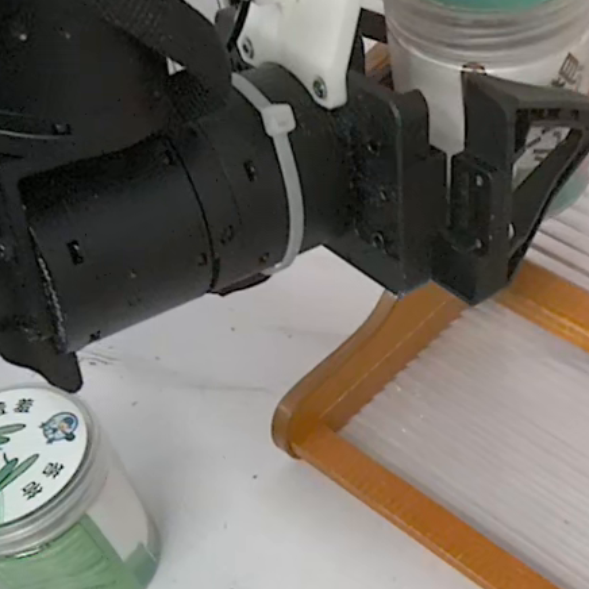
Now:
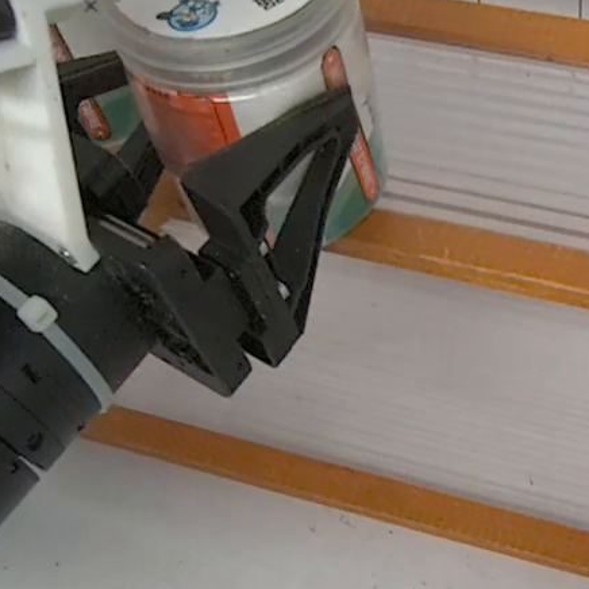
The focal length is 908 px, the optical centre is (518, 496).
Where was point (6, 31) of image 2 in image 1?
moved
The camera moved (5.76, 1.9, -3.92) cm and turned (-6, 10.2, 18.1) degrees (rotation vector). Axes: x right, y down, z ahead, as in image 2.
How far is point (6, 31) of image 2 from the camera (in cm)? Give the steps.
Same point in image 1: it moved, so can't triangulate
Depth by eye ≈ 22.8 cm
